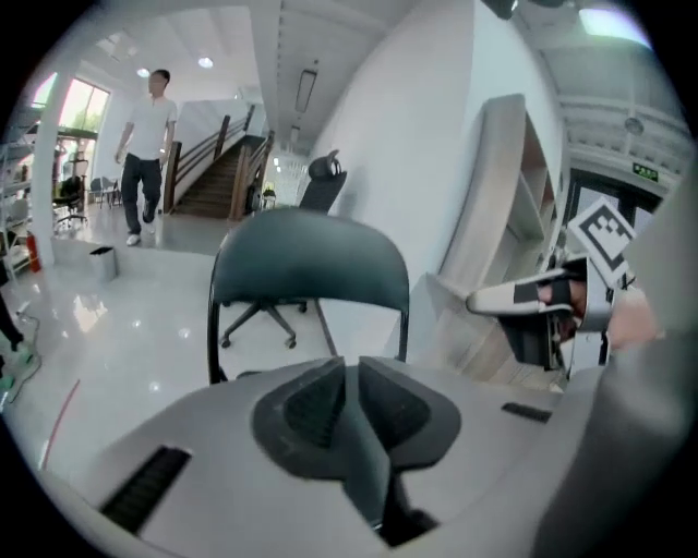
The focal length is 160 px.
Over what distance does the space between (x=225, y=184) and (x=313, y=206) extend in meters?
3.271

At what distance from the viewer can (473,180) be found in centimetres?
35.9

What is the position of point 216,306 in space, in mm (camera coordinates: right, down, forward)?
(-239, 49, 244)

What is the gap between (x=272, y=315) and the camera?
95.4 cm

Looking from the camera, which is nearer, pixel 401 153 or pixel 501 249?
pixel 501 249

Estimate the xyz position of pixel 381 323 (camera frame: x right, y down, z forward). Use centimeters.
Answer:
(11.0, 16.1, 58.9)

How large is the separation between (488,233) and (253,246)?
0.520 meters

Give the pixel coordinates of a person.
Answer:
(142, 153)

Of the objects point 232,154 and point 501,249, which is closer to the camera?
point 501,249

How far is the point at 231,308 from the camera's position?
1.026 metres

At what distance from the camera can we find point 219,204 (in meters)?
2.465

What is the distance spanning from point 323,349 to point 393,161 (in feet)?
3.477

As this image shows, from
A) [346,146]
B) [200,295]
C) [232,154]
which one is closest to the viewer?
[200,295]

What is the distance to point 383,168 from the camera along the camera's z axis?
0.655 meters

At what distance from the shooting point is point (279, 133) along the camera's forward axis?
326.4 centimetres

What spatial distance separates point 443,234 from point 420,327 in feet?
0.985

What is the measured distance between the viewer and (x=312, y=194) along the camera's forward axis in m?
0.947

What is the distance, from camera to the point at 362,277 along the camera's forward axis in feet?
1.198
